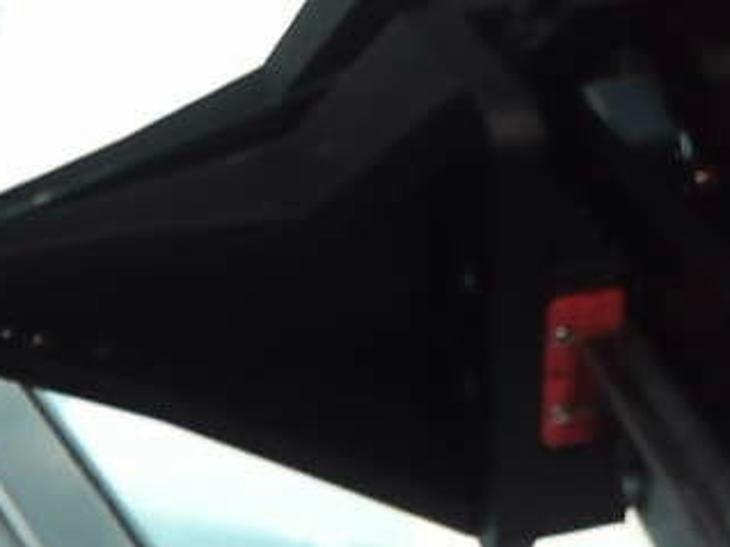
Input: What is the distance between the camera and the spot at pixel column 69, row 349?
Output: Somewhere near 12.8 centimeters.
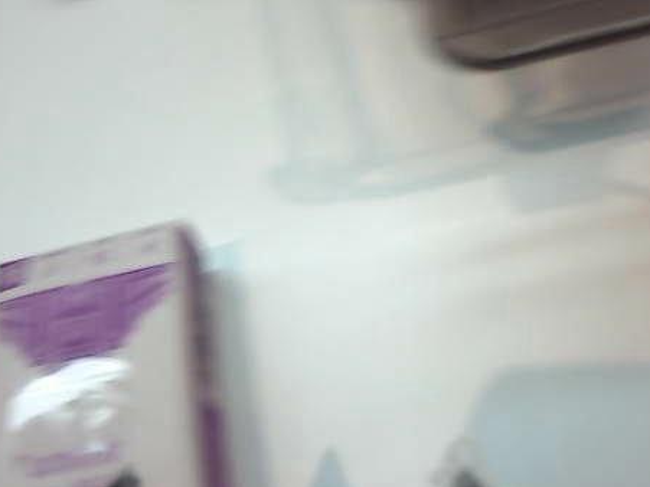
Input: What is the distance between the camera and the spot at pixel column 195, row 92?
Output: Somewhere near 24.6 centimeters.
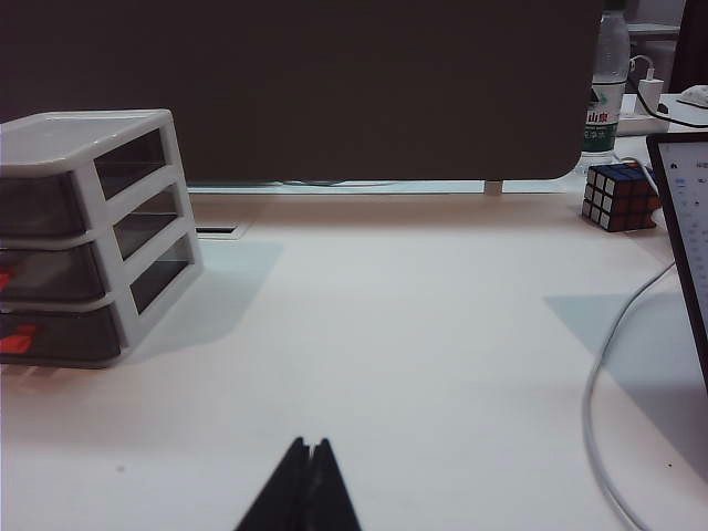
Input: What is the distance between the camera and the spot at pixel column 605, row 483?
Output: Somewhere near 27.8 centimeters.
